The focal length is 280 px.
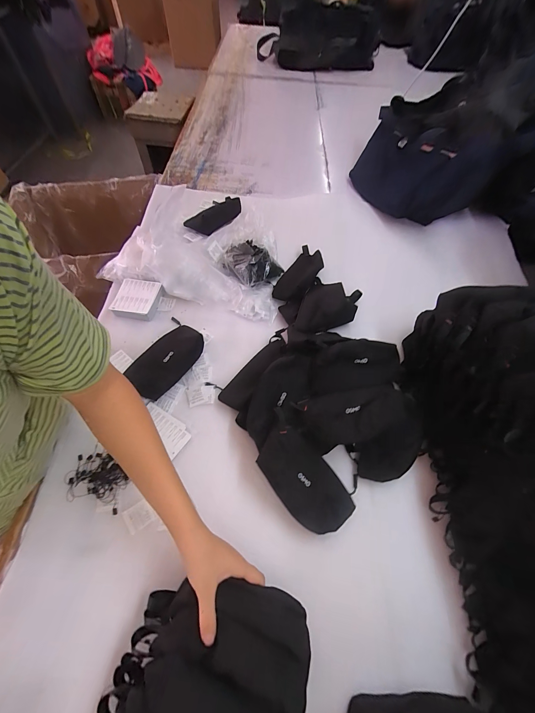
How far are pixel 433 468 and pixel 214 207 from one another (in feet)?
2.907

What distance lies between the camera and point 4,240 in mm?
178

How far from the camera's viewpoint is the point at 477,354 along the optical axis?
0.459m

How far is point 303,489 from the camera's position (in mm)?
467

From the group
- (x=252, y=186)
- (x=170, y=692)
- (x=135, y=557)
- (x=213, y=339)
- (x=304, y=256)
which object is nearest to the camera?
(x=170, y=692)

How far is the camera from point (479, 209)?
80.7 cm

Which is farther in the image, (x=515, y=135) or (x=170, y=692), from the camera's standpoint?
(x=515, y=135)

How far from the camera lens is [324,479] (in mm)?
475

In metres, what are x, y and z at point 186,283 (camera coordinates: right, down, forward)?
(-0.192, -0.175, 0.664)

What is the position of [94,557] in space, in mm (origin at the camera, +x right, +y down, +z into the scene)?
(-269, 313, 433)

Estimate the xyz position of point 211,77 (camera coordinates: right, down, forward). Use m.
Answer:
(-0.306, -1.534, 1.527)

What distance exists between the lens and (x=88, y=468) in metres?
0.493

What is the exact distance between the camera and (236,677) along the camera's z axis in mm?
308

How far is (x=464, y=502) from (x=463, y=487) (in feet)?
0.075

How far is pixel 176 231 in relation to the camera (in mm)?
800

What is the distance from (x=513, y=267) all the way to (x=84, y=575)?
1.221 m

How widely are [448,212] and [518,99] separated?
1.028 feet

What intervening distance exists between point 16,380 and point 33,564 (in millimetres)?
363

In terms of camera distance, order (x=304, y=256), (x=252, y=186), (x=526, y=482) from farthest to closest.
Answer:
(x=252, y=186)
(x=304, y=256)
(x=526, y=482)

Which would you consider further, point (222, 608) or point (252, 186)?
point (252, 186)

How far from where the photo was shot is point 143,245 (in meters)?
0.701

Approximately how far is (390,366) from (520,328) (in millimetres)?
193
